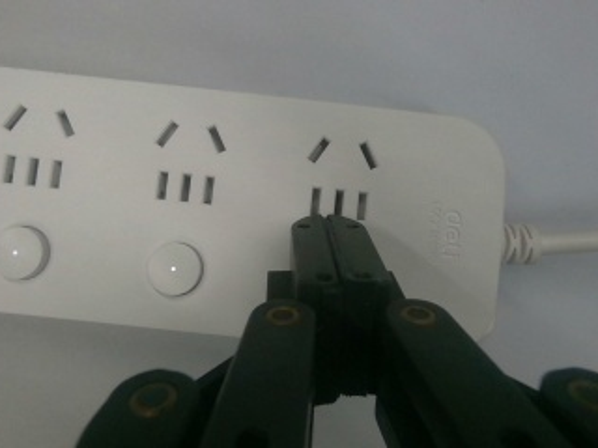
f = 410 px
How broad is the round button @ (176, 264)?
0.015 m
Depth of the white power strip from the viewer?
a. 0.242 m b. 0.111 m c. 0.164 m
b.
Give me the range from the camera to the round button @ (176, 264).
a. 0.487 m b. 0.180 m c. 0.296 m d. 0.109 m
d.
